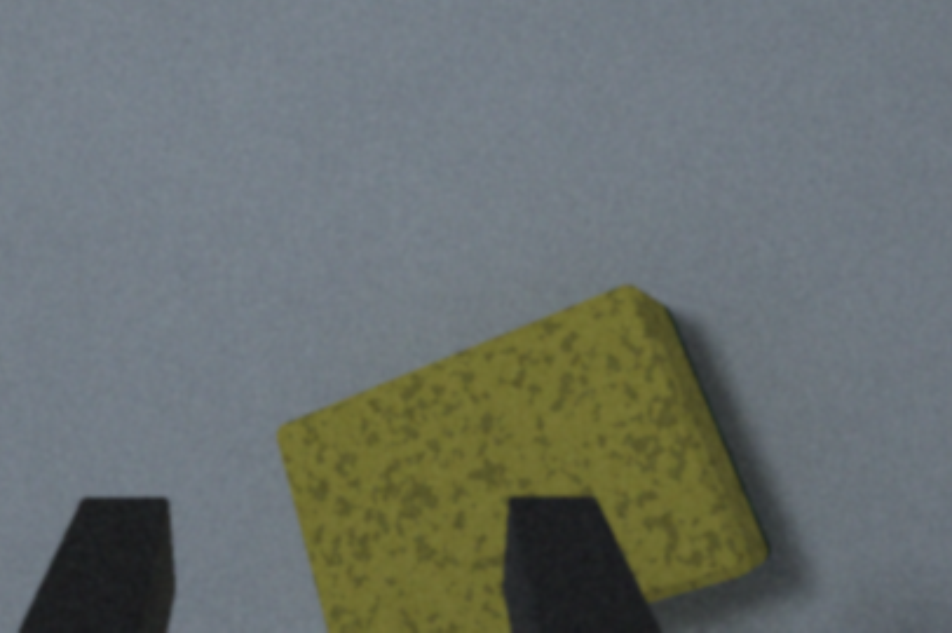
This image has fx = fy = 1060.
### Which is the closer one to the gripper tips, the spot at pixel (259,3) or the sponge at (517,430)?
The sponge at (517,430)

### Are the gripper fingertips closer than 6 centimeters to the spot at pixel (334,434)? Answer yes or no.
No

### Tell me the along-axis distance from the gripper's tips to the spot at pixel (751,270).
11.4 centimeters

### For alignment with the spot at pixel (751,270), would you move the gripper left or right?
Right

